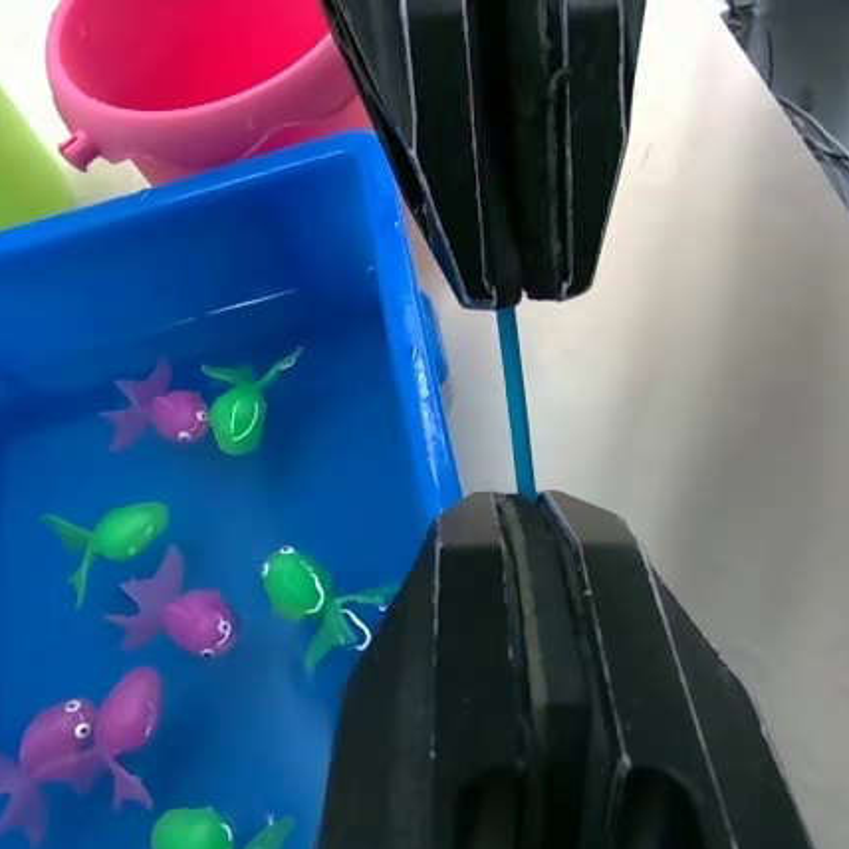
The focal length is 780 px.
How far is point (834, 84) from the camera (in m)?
1.15
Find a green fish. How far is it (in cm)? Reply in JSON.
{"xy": [191, 842], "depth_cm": 17.7}
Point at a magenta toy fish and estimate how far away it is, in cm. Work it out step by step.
Location: (199, 619)
Endpoints: (140, 646), (209, 589)
Size in pixels = sqrt((209 - 140)**2 + (646 - 589)**2) = 89 px
Real size ~ 2.4 cm
Distance = focal length * real size / size in pixels = 780 * 2.4 / 89 = 21.0 cm
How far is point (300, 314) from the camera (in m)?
0.25
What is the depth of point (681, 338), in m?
0.25
